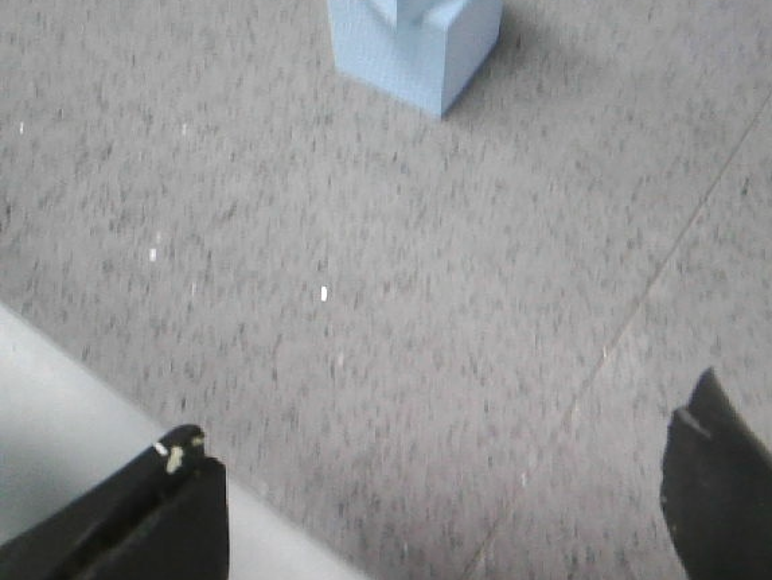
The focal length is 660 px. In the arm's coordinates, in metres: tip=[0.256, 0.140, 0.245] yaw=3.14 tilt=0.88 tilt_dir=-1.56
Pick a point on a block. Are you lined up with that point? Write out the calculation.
Block: pixel (422, 59)
Spot straight below the gripper: (448, 563)
Gap right in the picture ~ -0.003 m
Gap up in the picture ~ 0.196 m
Picture right, in the arm's axes = (cos(yaw), sin(yaw)) = (cos(3.14), sin(3.14)) = (-1.000, 0.002)
Picture up, in the arm's axes = (-sin(yaw), cos(yaw)) = (-0.002, -1.000)
Move = gap right * picture right + gap up * picture up = -0.003 * (-1.000, 0.002) + 0.196 * (-0.002, -1.000) = (0.003, -0.196) m
Goal = tip + move = (0.256, 0.140) + (0.003, -0.196) = (0.259, -0.056) m
Distance to move = sqrt(0.003**2 + (-0.196)**2) = 0.196 m
Lined up (within 0.02 m)? 0.196 >= 0.02, so no
